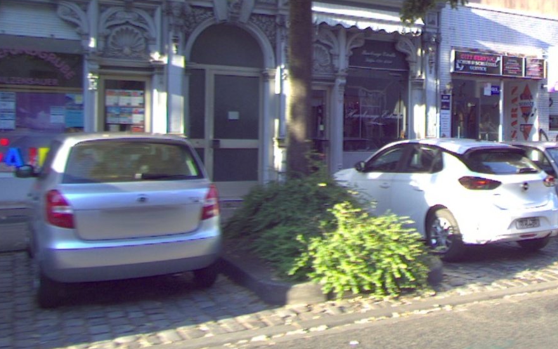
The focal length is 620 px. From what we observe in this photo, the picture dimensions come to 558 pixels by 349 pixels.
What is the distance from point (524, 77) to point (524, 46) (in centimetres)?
90

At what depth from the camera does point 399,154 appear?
27.7 ft

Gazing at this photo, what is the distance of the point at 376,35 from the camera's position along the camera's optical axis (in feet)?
45.8

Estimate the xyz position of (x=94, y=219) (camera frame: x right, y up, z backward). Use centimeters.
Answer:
(-153, -36, -568)

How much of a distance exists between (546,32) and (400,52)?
4.50 meters

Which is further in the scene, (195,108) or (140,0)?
(195,108)

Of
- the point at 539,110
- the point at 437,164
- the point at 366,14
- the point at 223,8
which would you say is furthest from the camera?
the point at 539,110

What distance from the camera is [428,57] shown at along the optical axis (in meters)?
14.1

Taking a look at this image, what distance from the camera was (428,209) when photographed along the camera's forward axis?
763 cm

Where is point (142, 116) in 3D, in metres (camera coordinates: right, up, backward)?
(-2.51, 1.07, -12.33)

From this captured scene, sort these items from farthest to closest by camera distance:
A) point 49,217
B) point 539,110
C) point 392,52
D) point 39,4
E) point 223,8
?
point 539,110 > point 392,52 > point 223,8 > point 39,4 > point 49,217

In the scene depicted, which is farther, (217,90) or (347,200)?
(217,90)

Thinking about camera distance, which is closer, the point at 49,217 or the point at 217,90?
the point at 49,217

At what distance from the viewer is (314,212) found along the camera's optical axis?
683cm

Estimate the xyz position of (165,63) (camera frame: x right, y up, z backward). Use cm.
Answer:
(-204, 198, -1189)

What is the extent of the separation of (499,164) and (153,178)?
4.04m

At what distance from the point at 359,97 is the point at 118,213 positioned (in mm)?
9324

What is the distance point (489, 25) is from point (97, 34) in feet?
29.5

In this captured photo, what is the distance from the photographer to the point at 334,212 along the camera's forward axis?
6.62m

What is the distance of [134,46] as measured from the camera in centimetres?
1194

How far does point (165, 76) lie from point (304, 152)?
5.21 meters

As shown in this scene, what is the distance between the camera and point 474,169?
23.7 feet

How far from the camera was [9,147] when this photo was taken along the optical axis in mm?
11791
